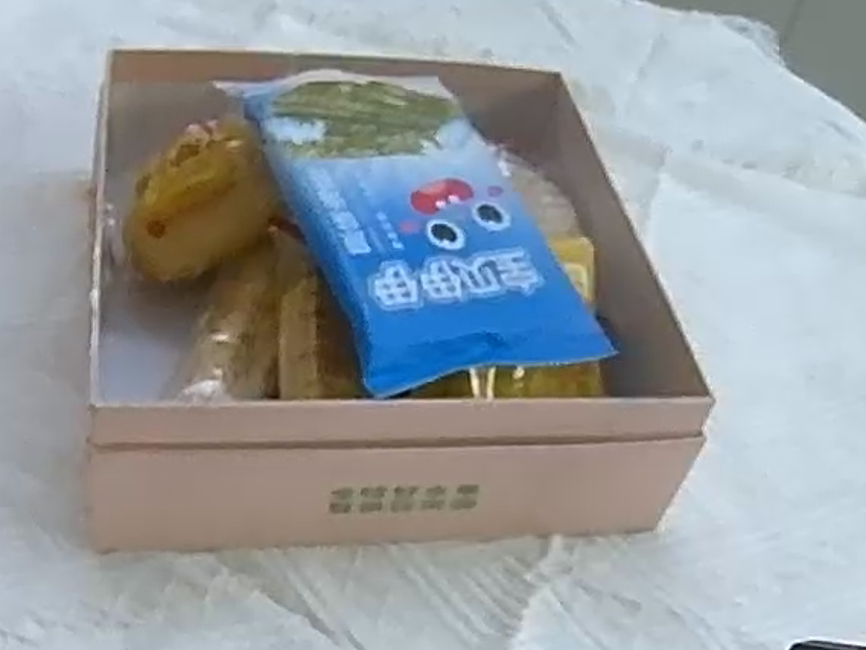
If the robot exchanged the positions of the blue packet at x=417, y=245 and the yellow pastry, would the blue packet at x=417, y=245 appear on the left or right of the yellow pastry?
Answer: left
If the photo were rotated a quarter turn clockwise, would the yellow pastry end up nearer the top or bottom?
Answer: top
